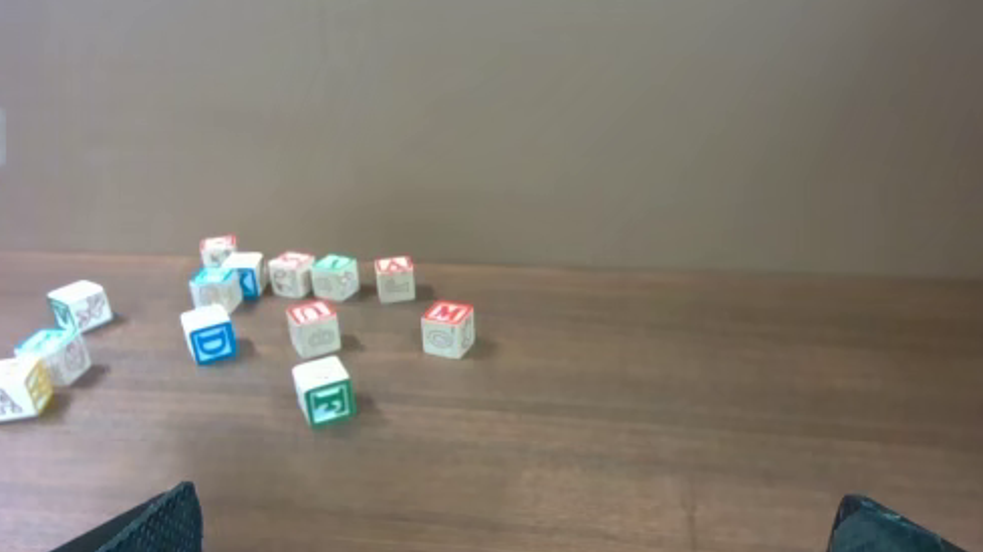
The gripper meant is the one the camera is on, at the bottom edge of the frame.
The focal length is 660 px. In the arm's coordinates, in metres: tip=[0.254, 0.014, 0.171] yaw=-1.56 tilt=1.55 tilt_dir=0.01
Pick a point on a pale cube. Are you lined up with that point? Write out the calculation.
Pale cube: at (9, 387)
Where the gripper would land, going straight down: below the image
Offset right in the image ≈ -0.320 m
Offset up in the image ≈ 0.267 m
Image right, in the arm's axes = (cos(yaw), sin(yaw)) = (cos(-1.56), sin(-1.56)) = (0.011, -1.000)
Image up, in the arm's axes = (-sin(yaw), cos(yaw)) = (1.000, 0.011)
Move = offset right × image right + offset up × image up = -0.320 × (0.011, -1.000) + 0.267 × (1.000, 0.011) = (0.263, 0.323) m
Goal = tip + move = (0.254, 0.014) + (0.263, 0.323) = (0.517, 0.337) m
Distance to move = √(0.263² + 0.323²) = 0.417 m
Lined up (within 0.02 m)? 0.417 ≥ 0.02, so no
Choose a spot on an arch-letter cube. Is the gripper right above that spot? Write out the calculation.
Arch-letter cube: at (448, 319)
Where the gripper would land, going straight down: below the image
Offset right in the image ≈ -0.050 m
Offset up in the image ≈ 0.352 m
Image right, in the arm's axes = (cos(yaw), sin(yaw)) = (cos(-1.56), sin(-1.56)) = (0.011, -1.000)
Image up, in the arm's axes = (-sin(yaw), cos(yaw)) = (1.000, 0.011)
Move = offset right × image right + offset up × image up = -0.050 × (0.011, -1.000) + 0.352 × (1.000, 0.011) = (0.351, 0.054) m
Goal = tip + move = (0.254, 0.014) + (0.351, 0.054) = (0.605, 0.068) m
Distance to move = √(0.351² + 0.054²) = 0.355 m
Lined up (within 0.02 m)? 0.355 ≥ 0.02, so no
